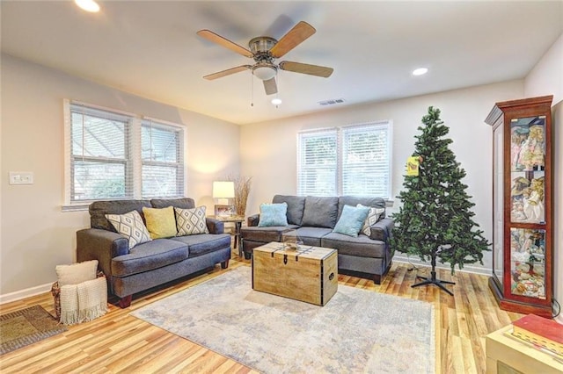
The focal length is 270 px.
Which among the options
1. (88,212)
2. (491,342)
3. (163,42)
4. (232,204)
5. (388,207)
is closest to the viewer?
(491,342)

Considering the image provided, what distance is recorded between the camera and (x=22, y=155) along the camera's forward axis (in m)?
2.87

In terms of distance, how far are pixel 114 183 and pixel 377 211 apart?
3.68m

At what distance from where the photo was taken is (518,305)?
2.56 m

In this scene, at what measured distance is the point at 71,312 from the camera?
2352mm

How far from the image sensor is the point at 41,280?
9.89ft

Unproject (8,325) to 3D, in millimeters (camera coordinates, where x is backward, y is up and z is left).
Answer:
(-2305, -1191, 2349)

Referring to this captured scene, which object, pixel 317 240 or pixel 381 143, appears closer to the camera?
pixel 317 240

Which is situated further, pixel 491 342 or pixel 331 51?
pixel 331 51

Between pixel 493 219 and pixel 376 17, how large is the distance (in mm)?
2846

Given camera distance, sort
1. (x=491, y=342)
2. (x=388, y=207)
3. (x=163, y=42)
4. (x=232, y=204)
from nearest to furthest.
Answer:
(x=491, y=342) → (x=163, y=42) → (x=388, y=207) → (x=232, y=204)

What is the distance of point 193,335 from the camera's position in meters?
2.17

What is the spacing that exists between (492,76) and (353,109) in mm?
1851

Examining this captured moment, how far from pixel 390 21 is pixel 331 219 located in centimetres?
279

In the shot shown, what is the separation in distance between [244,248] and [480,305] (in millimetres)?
3002

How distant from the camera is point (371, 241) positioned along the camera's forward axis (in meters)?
3.26

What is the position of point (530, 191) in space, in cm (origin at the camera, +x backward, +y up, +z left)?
(-256, -5, -238)

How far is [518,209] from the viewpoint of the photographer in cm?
262

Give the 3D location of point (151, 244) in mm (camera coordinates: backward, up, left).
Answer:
(-3088, -664, 1495)

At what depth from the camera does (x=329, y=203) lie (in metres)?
4.36

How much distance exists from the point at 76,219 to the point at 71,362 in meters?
1.96

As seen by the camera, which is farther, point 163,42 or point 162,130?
point 162,130

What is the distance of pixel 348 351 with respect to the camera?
77.0 inches
